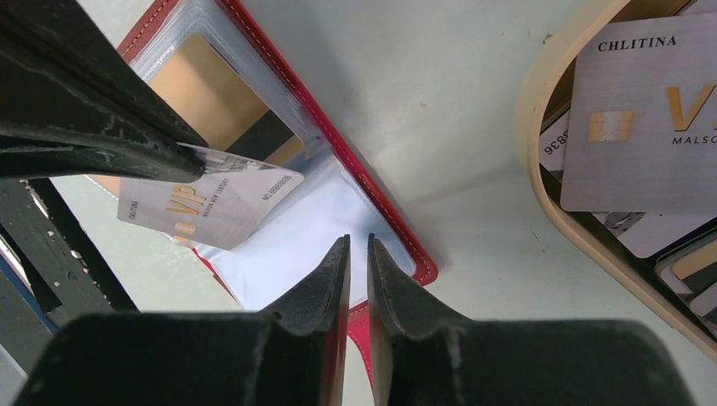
[request] What's the range from the camera to the spot at pixel <627, 296>? Answer in a sentence.
[reply] In camera coordinates, the spot at pixel <627, 296> has a depth of 5.9 inches.
[request] Guess how far the spot at pixel <216, 47> is from the lens. Answer in a sentence.
[reply] The camera sees the spot at pixel <216, 47> at a depth of 4.9 inches.
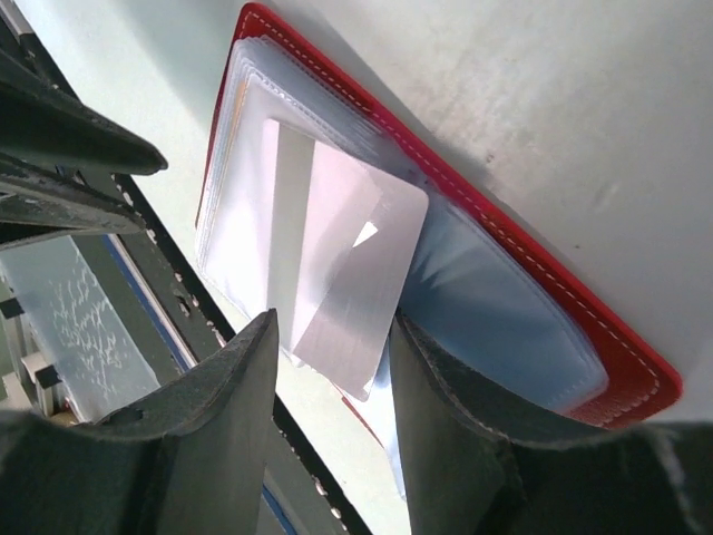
[request] What's the range from the camera to the spot at pixel <357, 458>? Answer in a sentence.
[reply] In camera coordinates, the spot at pixel <357, 458> has a depth of 8.1 inches.
[request] Guess how far the spot at pixel <448, 503> is from the lens. Answer in a sentence.
[reply] The camera sees the spot at pixel <448, 503> at a depth of 2.9 inches.
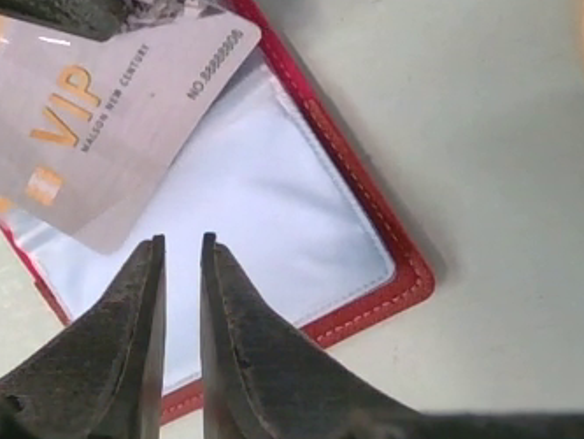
[request] What's the range from the camera to the spot at pixel <539, 148>? Answer in a sentence.
[reply] In camera coordinates, the spot at pixel <539, 148> has a depth of 7.3 inches.
[request] Guess how far the spot at pixel <293, 220> is from the lens. Answer in a sentence.
[reply] The camera sees the spot at pixel <293, 220> at a depth of 7.8 inches.
